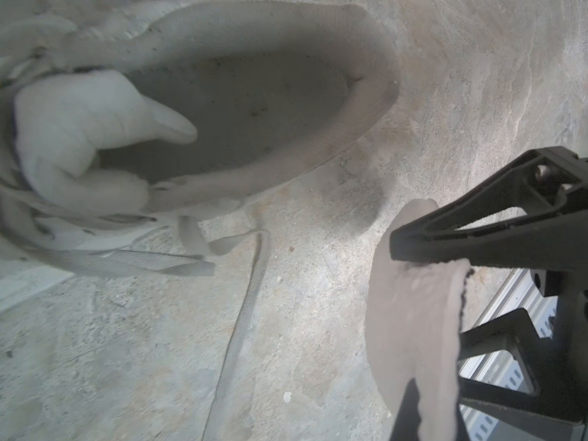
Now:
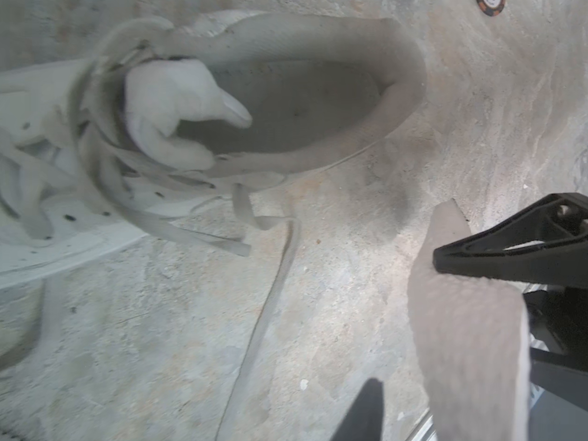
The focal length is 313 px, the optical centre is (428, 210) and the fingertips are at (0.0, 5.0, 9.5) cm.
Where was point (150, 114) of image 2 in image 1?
[50, 152]
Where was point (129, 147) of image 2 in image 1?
[31, 190]
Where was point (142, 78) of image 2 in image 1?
[36, 104]
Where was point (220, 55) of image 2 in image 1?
[144, 60]
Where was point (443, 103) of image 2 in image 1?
[418, 88]
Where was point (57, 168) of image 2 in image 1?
out of view
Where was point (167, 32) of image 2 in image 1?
[69, 37]
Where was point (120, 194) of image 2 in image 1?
[36, 238]
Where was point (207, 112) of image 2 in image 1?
[134, 135]
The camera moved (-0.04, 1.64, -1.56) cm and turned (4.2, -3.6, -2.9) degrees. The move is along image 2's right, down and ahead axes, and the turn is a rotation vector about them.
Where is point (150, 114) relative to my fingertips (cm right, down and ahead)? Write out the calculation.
Match in image 1: (50, 152)
Lens distortion: small
Corrected for the turn = (50, 152) rotated by (-4.2, 3.6, 2.9) degrees = (102, 162)
Disparity in x = 102 - 150 = -48 px
Pixels from centre = 102 - 428 = -326 px
Depth = (focal length * move right - pixels from centre * move ahead) / disparity = (313 * (-0.04) - (-326) * (-1.56)) / (-48) = (-12.52 - 508.56) / (-48) = -521.08 / (-48) = 10.9 cm
Right of the camera = (x - centre x) * depth / focal length = (150 - 428) * 10.9 / 313 = -9.7 cm
Down from the camera = (y - centre y) * depth / focal length = (114 - 210) * 10.9 / 313 = -3.3 cm
From the fingertips = (right, down, depth) - fingertips = (-9.7, -3.3, 10.9) - (0.0, 5.0, 9.5) = (-9.7, -8.3, 1.4) cm
Would the fingertips close on that exact spot? no
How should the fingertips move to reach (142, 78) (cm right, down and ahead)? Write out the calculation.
Match in image 1: (36, 104)
Lens distortion: small
Corrected for the turn = (36, 104) rotated by (-4.2, 3.6, 2.9) degrees = (95, 118)
Disparity in x = 95 - 142 = -47 px
Pixels from centre = 95 - 428 = -333 px
Depth = (focal length * move right - pixels from centre * move ahead) / disparity = (313 * (-0.04) - (-333) * (-1.56)) / (-47) = (-12.52 - 519.48) / (-47) = -532 / (-47) = 11.3 cm
Right of the camera: about -10.3 cm
Down from the camera: about -4.5 cm
From the fingertips = (right, down, depth) - fingertips = (-10.3, -4.5, 11.3) - (0.0, 5.0, 9.5) = (-10.3, -9.5, 1.8) cm
Would the fingertips close on that exact spot? no
